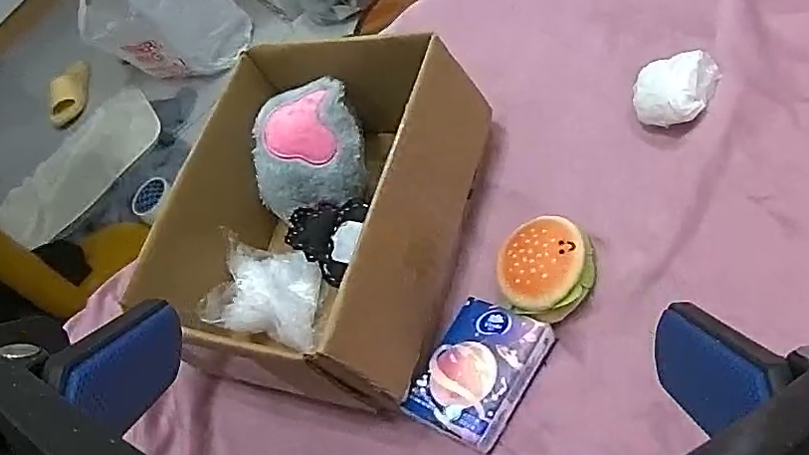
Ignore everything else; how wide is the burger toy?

about 50 millimetres

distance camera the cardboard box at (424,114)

about 393 millimetres

